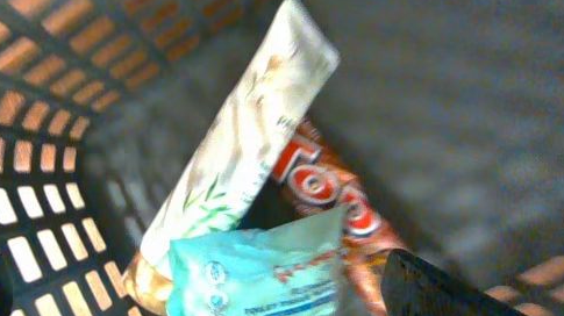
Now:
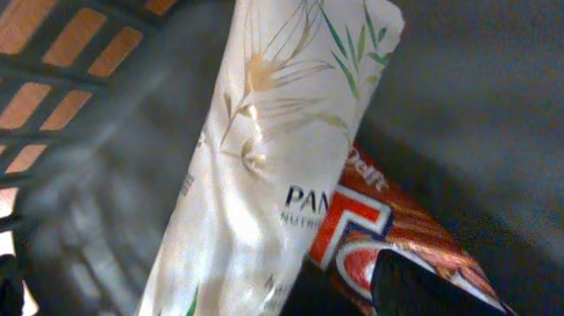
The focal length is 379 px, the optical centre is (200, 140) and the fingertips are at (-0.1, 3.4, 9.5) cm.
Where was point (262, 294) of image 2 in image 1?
[257, 171]
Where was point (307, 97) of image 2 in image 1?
[293, 77]
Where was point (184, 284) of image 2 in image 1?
[209, 174]
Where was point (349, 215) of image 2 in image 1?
[300, 150]
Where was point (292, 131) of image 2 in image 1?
[285, 91]
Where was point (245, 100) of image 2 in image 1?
[265, 75]
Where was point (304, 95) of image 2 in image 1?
[292, 76]
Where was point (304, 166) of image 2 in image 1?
[288, 107]
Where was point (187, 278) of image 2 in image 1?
[212, 170]
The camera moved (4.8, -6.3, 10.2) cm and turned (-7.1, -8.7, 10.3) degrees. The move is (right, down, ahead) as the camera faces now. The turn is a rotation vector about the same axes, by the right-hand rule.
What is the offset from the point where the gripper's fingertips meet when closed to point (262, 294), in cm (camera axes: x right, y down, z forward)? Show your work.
Same point in image 1: (257, 171)
Lens distortion: small
Corrected for the turn = (257, 171) rotated by (7.1, 8.7, -10.3) degrees = (318, 108)
Shift in y = 108 − 294 = -186 px
Pixels from centre = 108 − 140 = -32 px
Depth = (focal length × move down − pixels from centre × move ahead) ÷ shift = (379 × (-6.3) − (-32) × 10.2) ÷ (-186) = (-2387.7 − (-326.4)) ÷ (-186) = -2061.3 ÷ (-186) = 11.1 cm
Right of the camera = (x − centre x) × depth ÷ focal length = (262 − 200) × 11.1 ÷ 379 = 1.8 cm
Down from the camera = (y − centre y) × depth ÷ focal length = (294 − 140) × 11.1 ÷ 379 = 4.5 cm
Offset = (right, down, depth) − fingertips = (1.8, 4.5, 11.1) − (-0.1, 3.4, 9.5) = (1.9, 1.1, 1.6) cm
Would the fingertips close on that exact spot? maybe
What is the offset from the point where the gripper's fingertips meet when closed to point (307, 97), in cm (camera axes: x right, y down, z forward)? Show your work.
Same point in image 1: (293, 77)
Lens distortion: small
Corrected for the turn = (293, 77) rotated by (7.1, 8.7, -10.3) degrees = (342, 1)
Shift in y = 1 − 97 = -96 px
Pixels from centre = 1 − 140 = -139 px
Depth = (focal length × move down − pixels from centre × move ahead) ÷ shift = (379 × (-6.3) − (-139) × 10.2) ÷ (-96) = (-2387.7 − (-1417.8)) ÷ (-96) = -969.9 ÷ (-96) = 10.1 cm
Right of the camera = (x − centre x) × depth ÷ focal length = (307 − 200) × 10.1 ÷ 379 = 2.9 cm
Down from the camera = (y − centre y) × depth ÷ focal length = (97 − 140) × 10.1 ÷ 379 = -1.1 cm
Offset = (right, down, depth) − fingertips = (2.9, -1.1, 10.1) − (-0.1, 3.4, 9.5) = (3.0, -4.5, 0.6) cm
Would the fingertips close on that exact spot? no
